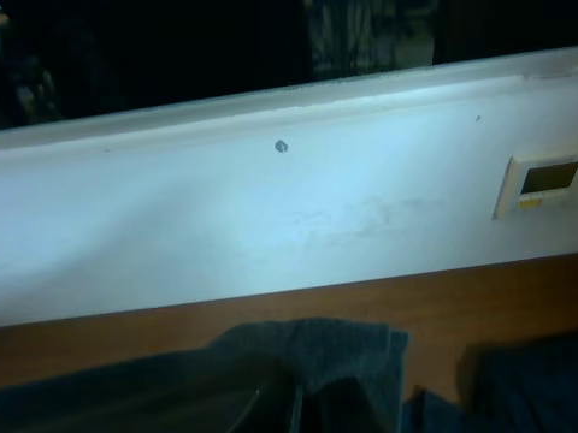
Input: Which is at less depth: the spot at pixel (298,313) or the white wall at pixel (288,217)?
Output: white wall at pixel (288,217)
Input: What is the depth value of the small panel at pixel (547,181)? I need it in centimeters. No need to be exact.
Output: 60
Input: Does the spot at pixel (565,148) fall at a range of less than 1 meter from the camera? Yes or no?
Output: yes
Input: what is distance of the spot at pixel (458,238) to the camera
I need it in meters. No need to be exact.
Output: 0.70
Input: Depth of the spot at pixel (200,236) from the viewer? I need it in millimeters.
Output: 672
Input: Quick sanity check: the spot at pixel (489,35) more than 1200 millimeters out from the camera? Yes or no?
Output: no
